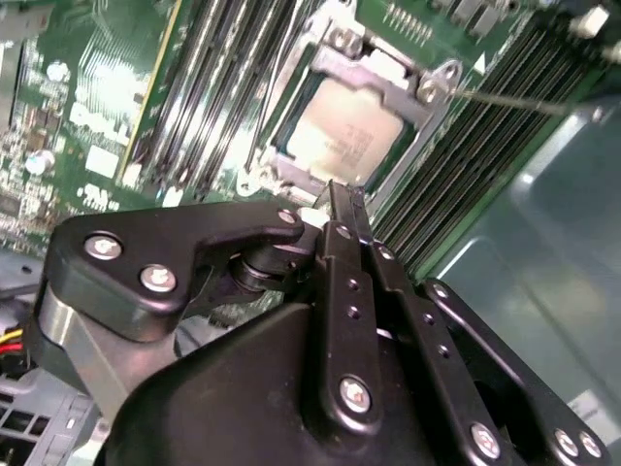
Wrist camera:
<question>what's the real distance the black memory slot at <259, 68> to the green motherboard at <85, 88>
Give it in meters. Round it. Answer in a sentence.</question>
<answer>The distance is about 0.08m.</answer>
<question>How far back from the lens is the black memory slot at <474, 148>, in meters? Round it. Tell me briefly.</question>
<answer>0.19m.</answer>
